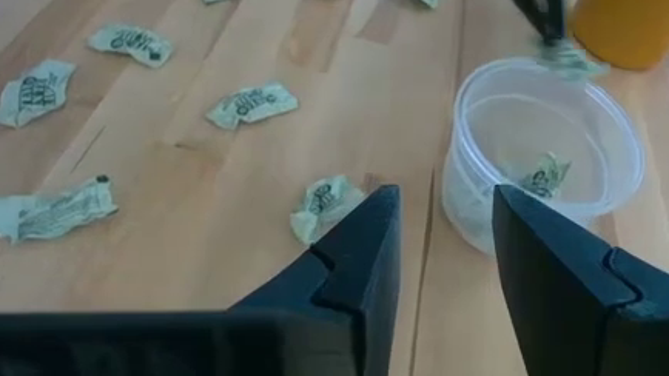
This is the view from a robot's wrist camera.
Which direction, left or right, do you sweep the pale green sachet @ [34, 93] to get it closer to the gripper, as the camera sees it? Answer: right
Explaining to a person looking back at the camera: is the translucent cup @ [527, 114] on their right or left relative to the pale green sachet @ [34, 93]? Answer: left
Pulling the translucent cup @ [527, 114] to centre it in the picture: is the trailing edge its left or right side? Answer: right
